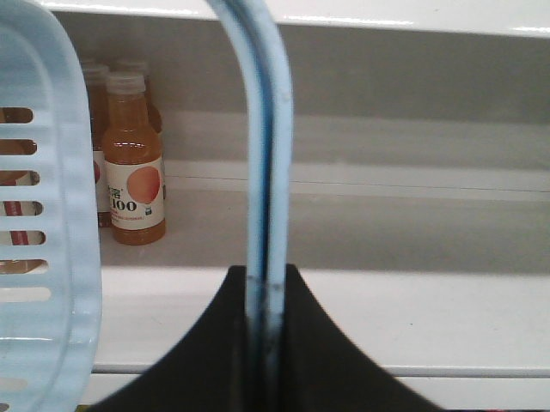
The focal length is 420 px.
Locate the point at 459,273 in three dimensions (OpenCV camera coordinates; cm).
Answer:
(22.4, 9.8, 49.6)

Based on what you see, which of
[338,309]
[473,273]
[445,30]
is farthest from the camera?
[473,273]

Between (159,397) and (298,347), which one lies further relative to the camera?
(298,347)

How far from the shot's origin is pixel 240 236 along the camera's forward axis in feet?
1.808

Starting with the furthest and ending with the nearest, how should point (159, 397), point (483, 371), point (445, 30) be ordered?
point (483, 371) > point (445, 30) > point (159, 397)

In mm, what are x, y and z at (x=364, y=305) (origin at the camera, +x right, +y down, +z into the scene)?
(102, 120, 438)

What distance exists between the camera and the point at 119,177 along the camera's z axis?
49.4cm

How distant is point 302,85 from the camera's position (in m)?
0.605

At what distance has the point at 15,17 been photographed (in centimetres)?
18.9

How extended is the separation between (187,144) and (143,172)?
16.1 centimetres

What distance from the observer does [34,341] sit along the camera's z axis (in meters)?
0.239

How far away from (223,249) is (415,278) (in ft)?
0.744

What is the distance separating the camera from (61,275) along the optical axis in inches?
9.67

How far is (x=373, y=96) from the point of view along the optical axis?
1.999 feet

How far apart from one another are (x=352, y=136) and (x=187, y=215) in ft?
0.881

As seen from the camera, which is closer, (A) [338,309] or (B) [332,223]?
(A) [338,309]

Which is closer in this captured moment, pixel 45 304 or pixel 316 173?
pixel 45 304

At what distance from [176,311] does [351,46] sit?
1.348 ft

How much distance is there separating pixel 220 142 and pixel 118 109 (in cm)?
19.7

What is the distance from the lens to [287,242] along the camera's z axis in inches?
21.42

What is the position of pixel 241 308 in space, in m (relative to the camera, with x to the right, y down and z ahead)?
(-0.006, 0.026, 0.094)

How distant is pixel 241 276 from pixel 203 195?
0.559 meters

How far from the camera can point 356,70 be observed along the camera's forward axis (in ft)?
1.953
